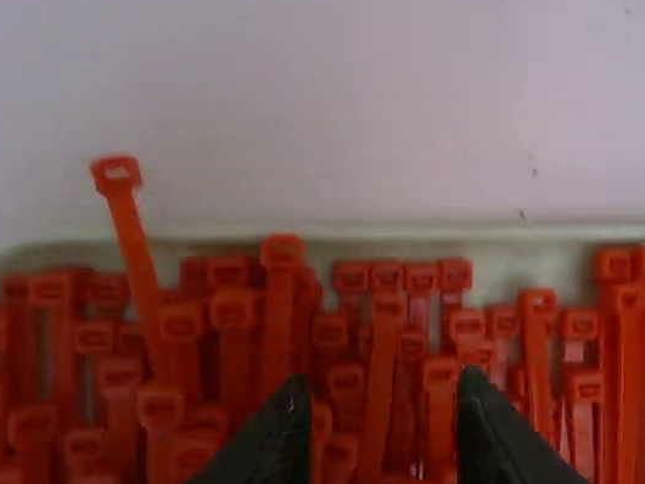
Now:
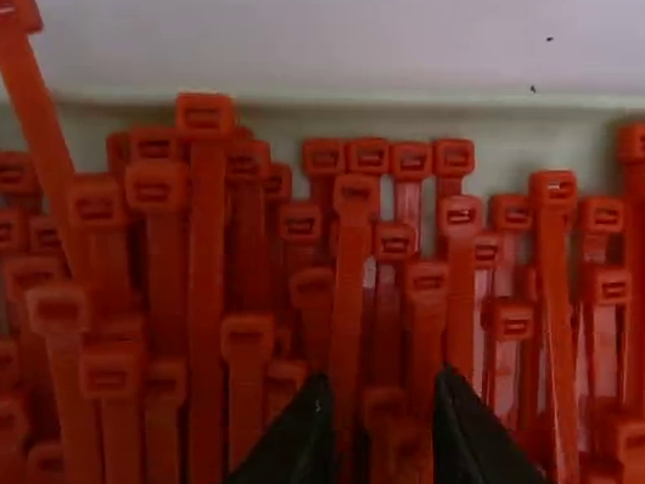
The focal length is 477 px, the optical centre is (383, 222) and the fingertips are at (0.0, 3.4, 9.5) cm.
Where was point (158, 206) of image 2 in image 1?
[235, 325]
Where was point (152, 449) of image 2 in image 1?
out of view
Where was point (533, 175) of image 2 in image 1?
[520, 291]
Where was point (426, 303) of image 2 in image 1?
[438, 392]
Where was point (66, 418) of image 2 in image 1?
out of view
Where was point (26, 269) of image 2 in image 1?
[114, 369]
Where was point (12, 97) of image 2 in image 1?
[120, 240]
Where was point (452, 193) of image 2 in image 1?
[456, 306]
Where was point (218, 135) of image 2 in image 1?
[290, 268]
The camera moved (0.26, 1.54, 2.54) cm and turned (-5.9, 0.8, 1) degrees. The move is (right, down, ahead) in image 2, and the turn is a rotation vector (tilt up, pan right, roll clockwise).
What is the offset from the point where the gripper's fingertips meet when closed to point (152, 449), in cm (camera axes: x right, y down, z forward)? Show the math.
Same point in image 1: out of view, so can't triangulate
Depth ≈ 8.7 cm
Right of the camera = (x - centre x) · depth / focal length = (152 - 383) · 8.7 / 477 = -4.2 cm
Down from the camera = (y - centre y) · depth / focal length = (449 - 222) · 8.7 / 477 = 4.1 cm
From the fingertips = (right, down, depth) - fingertips = (-4.2, 4.1, 8.7) - (0.0, 3.4, 9.5) = (-4.2, 0.7, -0.8) cm
Between the fingers? maybe
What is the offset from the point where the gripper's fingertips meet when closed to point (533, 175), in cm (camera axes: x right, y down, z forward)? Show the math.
Same point in image 1: (520, 291)
Lens distortion: small
With the camera's turn undone = (520, 291) rotated by (5.9, -0.8, -1) degrees = (512, 239)
Disparity in y = 239 - 175 = 64 px
Pixels from centre = 239 - 222 = 17 px
Depth = (focal length · move down - pixels from centre · move ahead) / disparity = (477 · 1.54 - 17 · 2.54) / 64 = (734.58 - 43.18) / 64 = 691.4 / 64 = 10.8 cm
Right of the camera = (x - centre x) · depth / focal length = (533 - 383) · 10.8 / 477 = 3.4 cm
Down from the camera = (y - centre y) · depth / focal length = (175 - 222) · 10.8 / 477 = -1.1 cm
From the fingertips = (right, down, depth) - fingertips = (3.4, -1.1, 10.8) - (0.0, 3.4, 9.5) = (3.4, -4.5, 1.3) cm
Between the fingers? no
